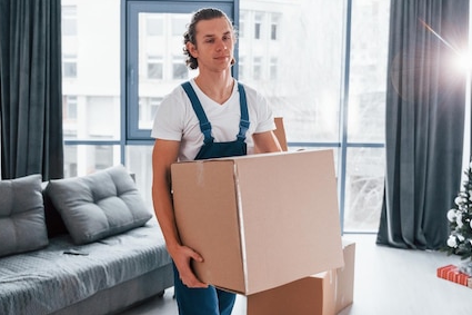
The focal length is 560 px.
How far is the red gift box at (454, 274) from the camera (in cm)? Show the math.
Opposite edges: (437, 269), (468, 278)
Physical size: about 23.6 cm
Size in the image = sqrt((468 - 437)^2 + (278 - 269)^2) = 32 px
Distance from the camera = focal length * physical size / size in the image = 560 * 23.6 / 32 = 413.0 cm
